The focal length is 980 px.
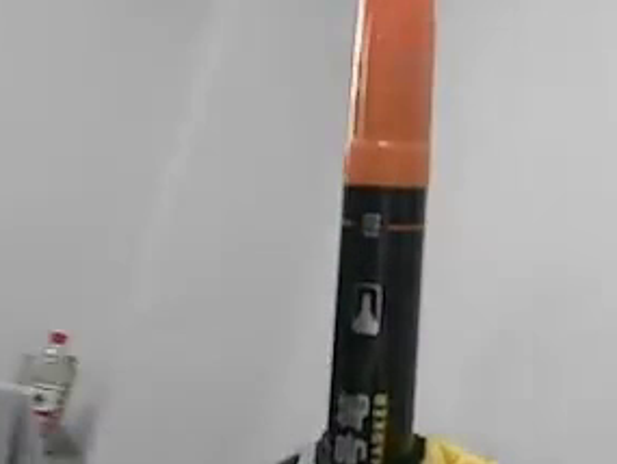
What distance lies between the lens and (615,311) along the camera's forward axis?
1.315 metres

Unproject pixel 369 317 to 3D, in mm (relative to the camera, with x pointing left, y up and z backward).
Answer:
(-8, -11, -132)

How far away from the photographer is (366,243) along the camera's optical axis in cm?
13.2

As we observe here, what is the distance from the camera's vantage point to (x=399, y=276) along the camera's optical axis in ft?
0.434

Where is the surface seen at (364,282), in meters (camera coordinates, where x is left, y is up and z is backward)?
(-0.008, -0.007, -0.132)

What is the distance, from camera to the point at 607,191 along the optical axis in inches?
55.42

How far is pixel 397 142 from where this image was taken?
13.2 centimetres

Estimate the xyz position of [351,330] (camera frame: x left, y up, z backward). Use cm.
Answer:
(-0.6, -1.3, -13.2)

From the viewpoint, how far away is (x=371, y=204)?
0.132 m

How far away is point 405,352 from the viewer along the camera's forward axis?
0.435ft

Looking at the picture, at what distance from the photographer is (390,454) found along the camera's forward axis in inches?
5.07

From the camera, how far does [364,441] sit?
12.9 cm
